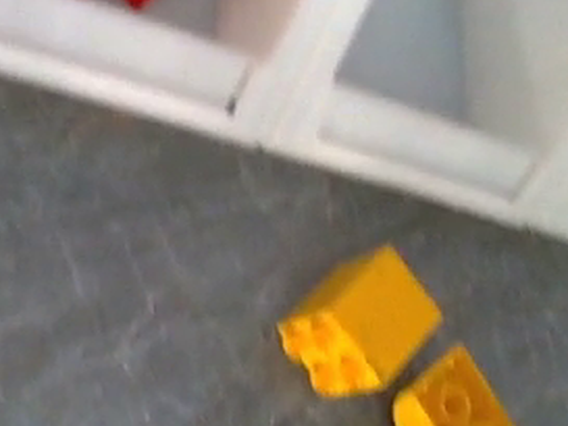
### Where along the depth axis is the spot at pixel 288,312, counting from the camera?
29.9 centimetres

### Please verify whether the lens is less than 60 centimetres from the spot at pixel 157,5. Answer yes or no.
yes

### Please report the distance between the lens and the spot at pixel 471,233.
35.9 centimetres

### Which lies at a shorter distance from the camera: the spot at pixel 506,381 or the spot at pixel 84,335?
the spot at pixel 84,335

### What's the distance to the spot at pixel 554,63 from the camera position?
33.3 centimetres

